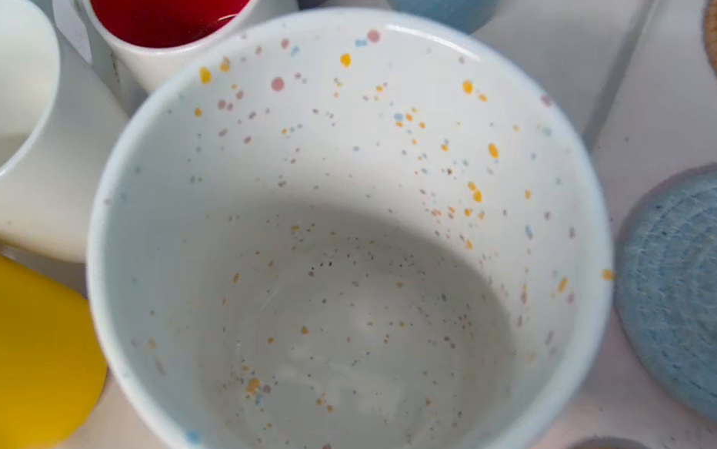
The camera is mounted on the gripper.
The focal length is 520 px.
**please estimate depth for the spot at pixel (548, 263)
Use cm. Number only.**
10.2

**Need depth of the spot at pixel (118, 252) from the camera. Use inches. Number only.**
3.6

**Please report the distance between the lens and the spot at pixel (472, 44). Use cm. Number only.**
10.5

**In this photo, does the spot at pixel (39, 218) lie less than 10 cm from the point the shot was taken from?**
No

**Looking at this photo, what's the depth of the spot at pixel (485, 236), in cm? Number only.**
12.5

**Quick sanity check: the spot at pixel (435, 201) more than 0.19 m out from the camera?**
No

